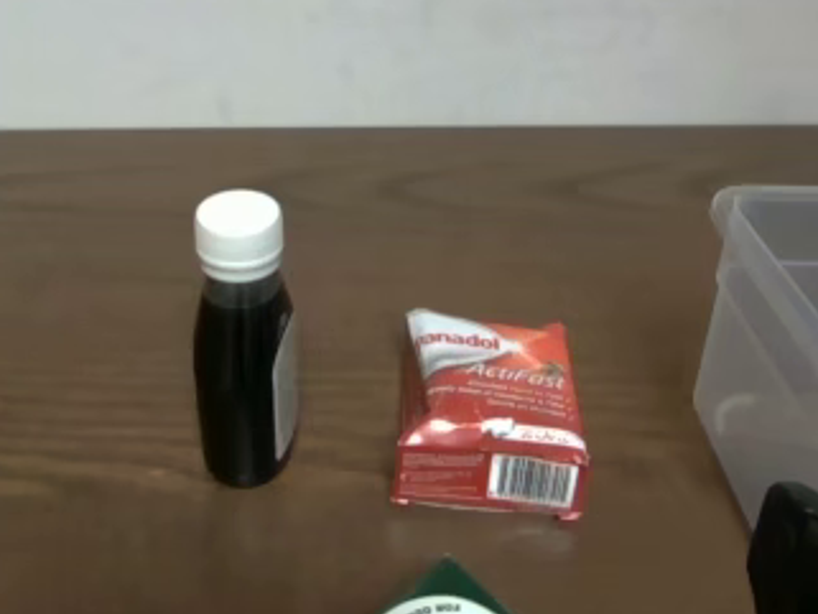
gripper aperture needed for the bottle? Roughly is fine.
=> My estimate is 4 cm.
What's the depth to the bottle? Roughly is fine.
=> 29 cm.
